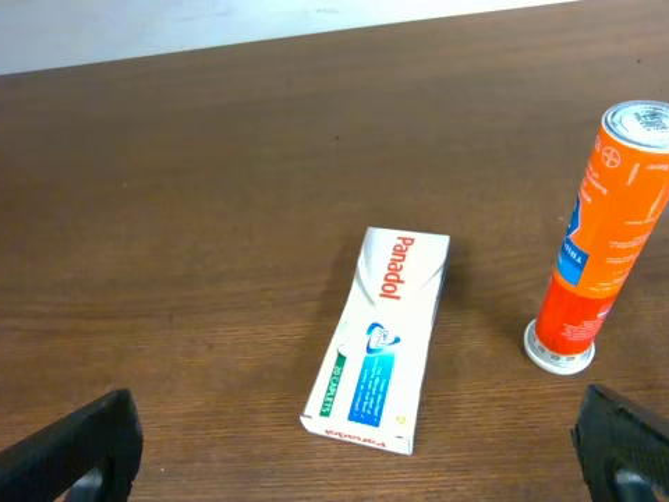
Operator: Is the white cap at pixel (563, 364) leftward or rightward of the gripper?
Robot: right
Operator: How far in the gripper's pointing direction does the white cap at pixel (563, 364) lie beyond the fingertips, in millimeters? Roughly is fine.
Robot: 108
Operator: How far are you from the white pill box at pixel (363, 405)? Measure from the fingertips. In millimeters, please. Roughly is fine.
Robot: 113
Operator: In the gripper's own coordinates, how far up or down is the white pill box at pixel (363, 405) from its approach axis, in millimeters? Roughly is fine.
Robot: down: 79
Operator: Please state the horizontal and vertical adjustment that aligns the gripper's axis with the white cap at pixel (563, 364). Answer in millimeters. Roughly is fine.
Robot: right: 102 / down: 78
